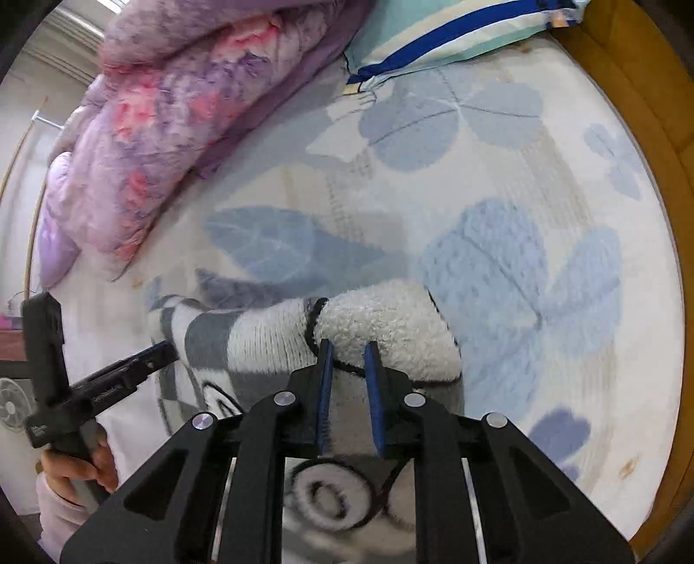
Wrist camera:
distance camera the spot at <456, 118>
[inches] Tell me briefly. The camera is separated from the spot at <456, 118> by 10.2 inches.
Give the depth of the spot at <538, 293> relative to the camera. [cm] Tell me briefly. Looking through the camera, the spot at <538, 293> is about 22.1 centimeters away.
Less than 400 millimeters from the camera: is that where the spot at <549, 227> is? Yes
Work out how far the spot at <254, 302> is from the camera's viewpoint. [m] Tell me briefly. In camera coordinates, the spot at <254, 302> has a depth of 0.320 meters.
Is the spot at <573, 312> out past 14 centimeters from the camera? Yes
